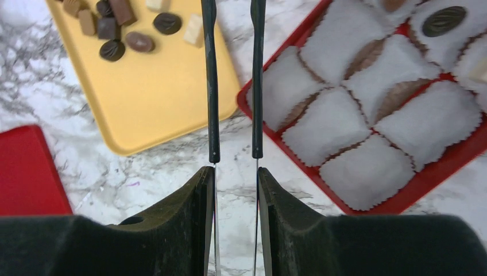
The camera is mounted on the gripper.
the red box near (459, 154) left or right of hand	right
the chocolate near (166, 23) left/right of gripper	left
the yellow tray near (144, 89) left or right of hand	left
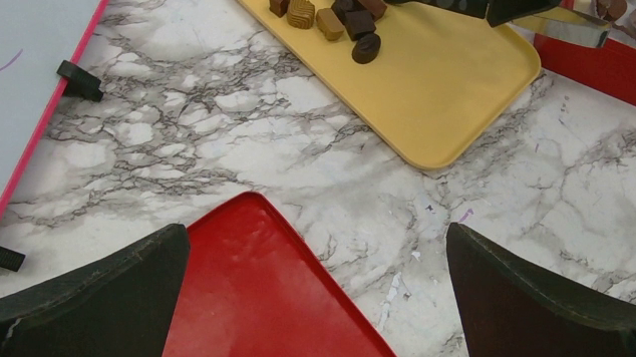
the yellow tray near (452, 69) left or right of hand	right
